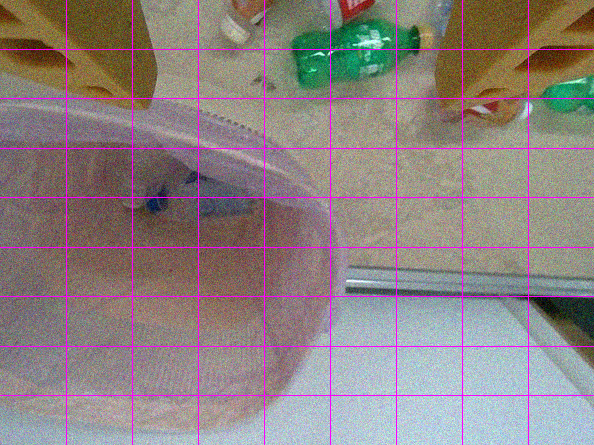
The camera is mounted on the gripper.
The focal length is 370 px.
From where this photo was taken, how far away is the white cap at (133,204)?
0.476 metres

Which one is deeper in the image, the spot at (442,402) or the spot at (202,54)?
the spot at (442,402)

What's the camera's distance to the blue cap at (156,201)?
0.484 metres

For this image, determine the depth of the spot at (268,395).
0.299 metres

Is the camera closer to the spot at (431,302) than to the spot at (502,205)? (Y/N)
N

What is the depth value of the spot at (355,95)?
0.477 metres

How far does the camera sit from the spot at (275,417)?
0.463 metres

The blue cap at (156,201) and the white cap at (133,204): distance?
0.029 metres

